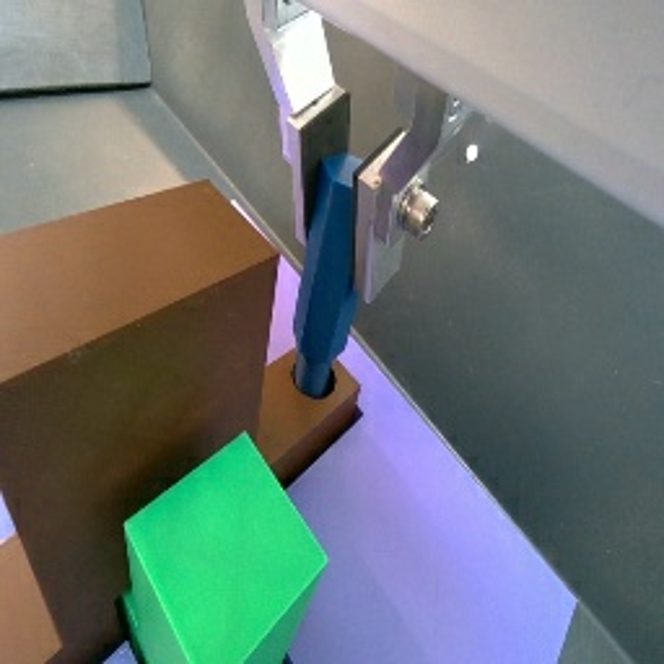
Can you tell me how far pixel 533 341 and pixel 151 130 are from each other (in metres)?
0.346

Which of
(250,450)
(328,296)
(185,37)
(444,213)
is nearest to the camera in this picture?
(250,450)

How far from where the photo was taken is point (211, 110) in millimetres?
367

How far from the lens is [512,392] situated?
0.770 feet

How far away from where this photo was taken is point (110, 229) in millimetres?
84

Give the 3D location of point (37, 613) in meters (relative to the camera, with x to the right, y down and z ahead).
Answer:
(-0.073, 0.054, 0.102)

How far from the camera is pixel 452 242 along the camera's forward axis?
0.248m

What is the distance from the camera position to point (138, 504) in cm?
9.3

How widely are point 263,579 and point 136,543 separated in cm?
2.5

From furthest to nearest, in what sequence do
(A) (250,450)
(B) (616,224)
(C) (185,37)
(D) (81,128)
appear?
(C) (185,37)
(D) (81,128)
(B) (616,224)
(A) (250,450)

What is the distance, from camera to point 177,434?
0.092m

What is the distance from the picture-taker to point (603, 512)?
0.697 ft

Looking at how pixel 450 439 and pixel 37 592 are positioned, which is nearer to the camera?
pixel 37 592

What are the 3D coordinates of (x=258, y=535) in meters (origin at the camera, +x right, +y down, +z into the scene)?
(-0.014, 0.032, 0.084)

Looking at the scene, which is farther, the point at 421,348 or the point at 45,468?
the point at 421,348

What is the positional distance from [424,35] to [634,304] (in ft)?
0.609

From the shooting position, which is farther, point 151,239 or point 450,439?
point 450,439

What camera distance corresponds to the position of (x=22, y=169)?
0.970 feet

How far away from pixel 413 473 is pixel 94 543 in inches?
4.81

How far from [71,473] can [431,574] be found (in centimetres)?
12.4

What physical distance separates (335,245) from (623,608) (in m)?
0.213

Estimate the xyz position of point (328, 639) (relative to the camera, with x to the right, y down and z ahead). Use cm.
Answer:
(0.1, 7.3, 12.8)

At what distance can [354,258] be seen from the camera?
0.463 feet
